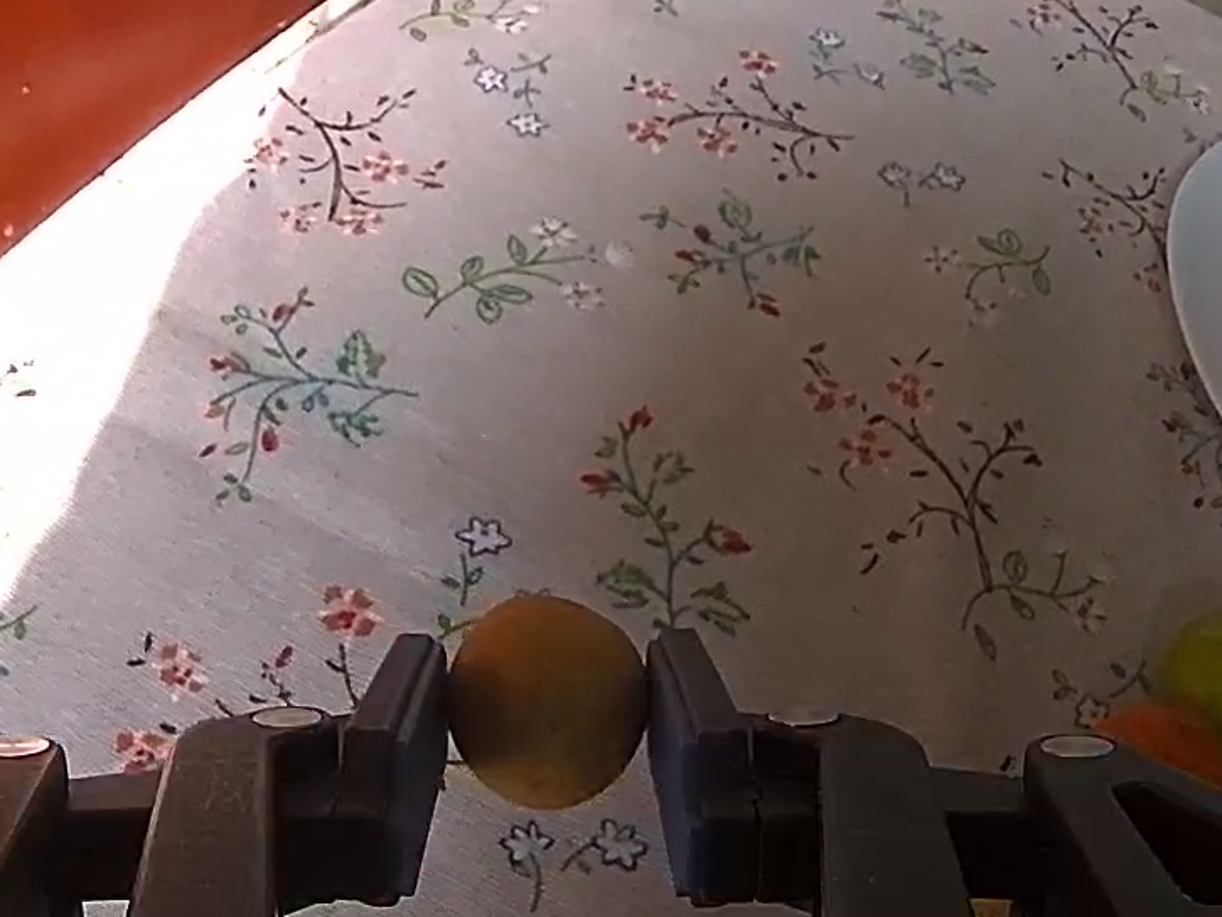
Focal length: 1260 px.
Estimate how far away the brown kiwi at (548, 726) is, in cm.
14.7
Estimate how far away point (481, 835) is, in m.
0.196
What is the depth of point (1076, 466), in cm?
26.1
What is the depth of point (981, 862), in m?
0.091
